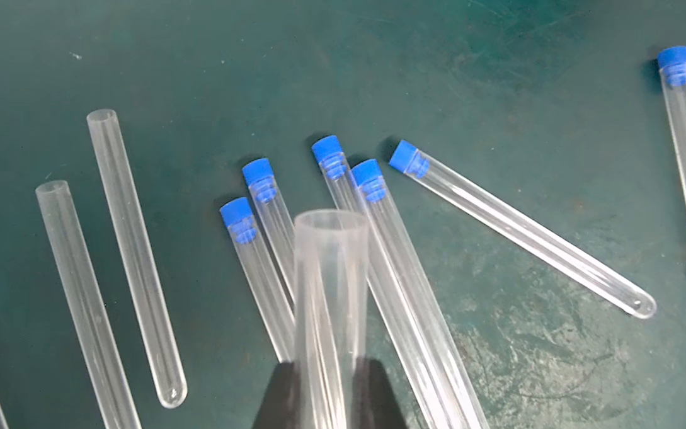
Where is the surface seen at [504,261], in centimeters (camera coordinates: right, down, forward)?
(8.7, 2.2, 23.9)

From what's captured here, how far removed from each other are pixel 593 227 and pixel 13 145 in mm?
324

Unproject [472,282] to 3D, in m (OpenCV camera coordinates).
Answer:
(0.069, 0.033, 0.236)

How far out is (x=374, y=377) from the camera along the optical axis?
84mm

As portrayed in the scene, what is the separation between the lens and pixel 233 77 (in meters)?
0.24

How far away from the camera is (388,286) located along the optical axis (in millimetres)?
229

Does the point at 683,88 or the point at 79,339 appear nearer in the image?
the point at 79,339

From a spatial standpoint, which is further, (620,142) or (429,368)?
(620,142)

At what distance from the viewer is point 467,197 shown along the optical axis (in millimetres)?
241

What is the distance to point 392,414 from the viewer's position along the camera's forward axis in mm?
76

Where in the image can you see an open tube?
(330, 286)

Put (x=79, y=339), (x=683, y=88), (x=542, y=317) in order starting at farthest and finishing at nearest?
(x=683, y=88) → (x=542, y=317) → (x=79, y=339)

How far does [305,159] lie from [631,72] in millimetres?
210

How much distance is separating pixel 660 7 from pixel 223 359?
33.4cm

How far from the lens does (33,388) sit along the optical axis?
208mm

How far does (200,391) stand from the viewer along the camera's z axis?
0.708ft

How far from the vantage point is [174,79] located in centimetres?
23.3
